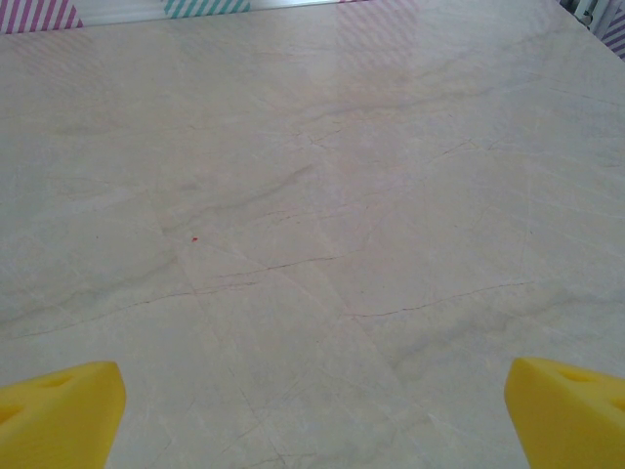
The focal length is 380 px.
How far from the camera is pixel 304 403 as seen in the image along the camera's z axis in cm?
15.3

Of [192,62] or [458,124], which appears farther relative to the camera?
[192,62]

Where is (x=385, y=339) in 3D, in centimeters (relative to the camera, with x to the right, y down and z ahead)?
(3.4, 4.5, 16.8)

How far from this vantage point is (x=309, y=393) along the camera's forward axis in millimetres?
155

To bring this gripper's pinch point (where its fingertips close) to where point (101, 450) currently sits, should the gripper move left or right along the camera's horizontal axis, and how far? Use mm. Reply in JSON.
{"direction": "left", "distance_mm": 48}

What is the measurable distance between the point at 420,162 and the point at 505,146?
5.7 centimetres

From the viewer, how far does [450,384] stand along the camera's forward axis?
15.4 cm

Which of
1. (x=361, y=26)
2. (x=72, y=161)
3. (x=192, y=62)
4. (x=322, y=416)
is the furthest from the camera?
(x=361, y=26)

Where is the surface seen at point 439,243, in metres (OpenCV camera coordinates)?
(0.068, 0.004, 0.198)

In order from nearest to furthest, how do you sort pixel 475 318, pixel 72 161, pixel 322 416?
1. pixel 322 416
2. pixel 475 318
3. pixel 72 161

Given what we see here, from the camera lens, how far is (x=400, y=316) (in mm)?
174

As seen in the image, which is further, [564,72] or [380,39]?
[380,39]

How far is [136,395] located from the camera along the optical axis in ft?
0.522

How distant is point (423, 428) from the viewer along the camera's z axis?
0.145 metres

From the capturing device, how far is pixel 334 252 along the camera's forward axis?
19.8 cm

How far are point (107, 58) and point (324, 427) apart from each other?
1.208 ft

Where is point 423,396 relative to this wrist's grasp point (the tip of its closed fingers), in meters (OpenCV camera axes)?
(0.044, 0.029, 0.059)

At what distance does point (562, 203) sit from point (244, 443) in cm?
20.1

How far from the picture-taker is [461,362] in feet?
0.521

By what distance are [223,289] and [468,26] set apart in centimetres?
32.6

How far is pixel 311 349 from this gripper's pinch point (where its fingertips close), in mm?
75

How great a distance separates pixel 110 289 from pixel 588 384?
0.638 ft

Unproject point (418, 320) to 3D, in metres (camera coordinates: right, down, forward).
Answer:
(0.050, 0.038, 0.172)

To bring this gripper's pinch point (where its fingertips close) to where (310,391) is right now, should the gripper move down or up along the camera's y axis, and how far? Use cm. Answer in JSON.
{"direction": "down", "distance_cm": 2.8}

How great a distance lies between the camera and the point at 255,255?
0.200 m

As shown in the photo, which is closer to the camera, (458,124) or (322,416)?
(322,416)

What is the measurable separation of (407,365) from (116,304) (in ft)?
0.458
